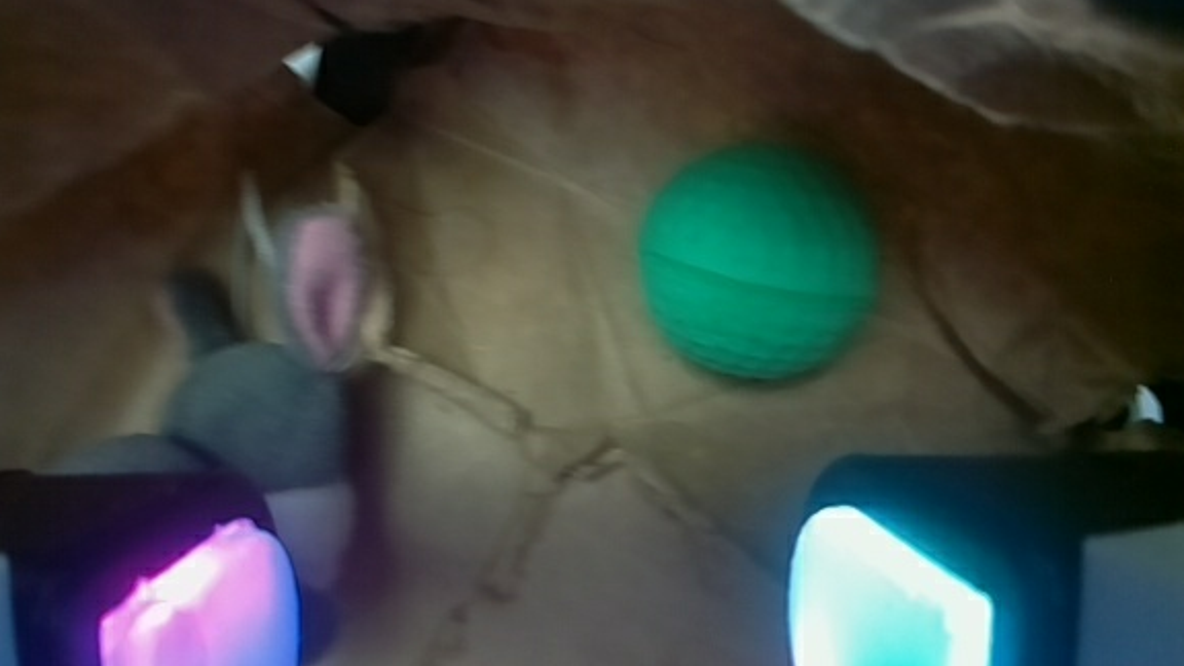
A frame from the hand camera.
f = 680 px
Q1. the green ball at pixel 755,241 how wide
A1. About 1.5 inches across.

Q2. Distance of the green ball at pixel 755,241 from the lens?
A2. 4.2 inches.

